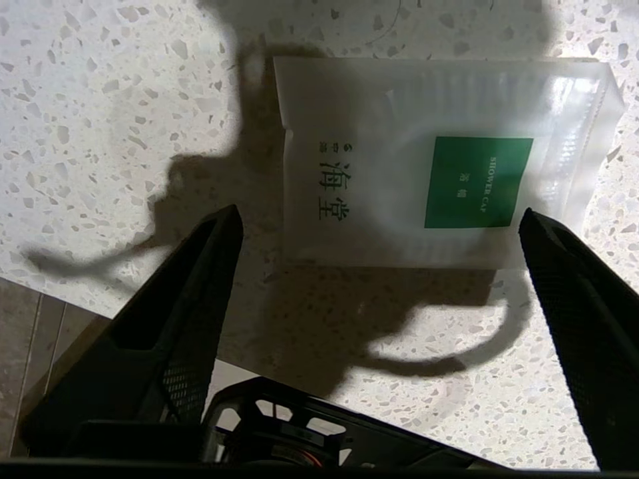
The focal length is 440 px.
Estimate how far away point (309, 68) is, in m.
0.124
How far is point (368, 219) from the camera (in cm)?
14.3
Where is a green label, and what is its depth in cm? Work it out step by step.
Pixel: (478, 163)
Edge pixels: (430, 182), (519, 184)
Span in pixels = √((519 − 430)² + (184 − 182)²) = 89 px
Physical span ≈ 2.8 cm
Distance from the camera = focal length × physical span ÷ span in pixels = 440 × 2.8 ÷ 89 = 13.8 cm
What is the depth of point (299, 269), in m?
0.156
